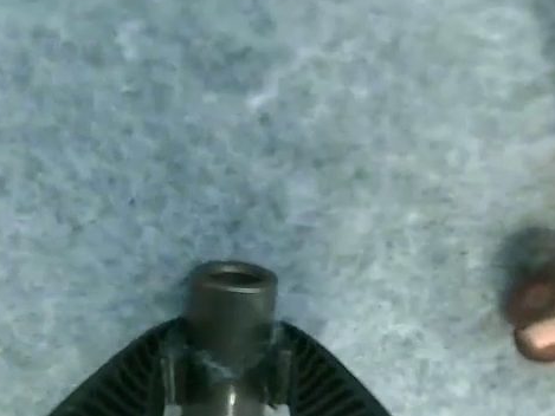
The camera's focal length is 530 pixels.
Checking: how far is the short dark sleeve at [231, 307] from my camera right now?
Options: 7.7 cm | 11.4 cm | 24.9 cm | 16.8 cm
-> 11.4 cm
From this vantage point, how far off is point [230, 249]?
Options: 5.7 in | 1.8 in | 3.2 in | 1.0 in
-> 5.7 in
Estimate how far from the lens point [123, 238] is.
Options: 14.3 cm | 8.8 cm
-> 14.3 cm
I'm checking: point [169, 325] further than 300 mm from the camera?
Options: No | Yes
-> No
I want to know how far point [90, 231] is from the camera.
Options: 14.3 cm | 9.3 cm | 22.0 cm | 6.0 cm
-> 14.3 cm
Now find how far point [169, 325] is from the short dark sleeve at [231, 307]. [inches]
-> 0.8 in
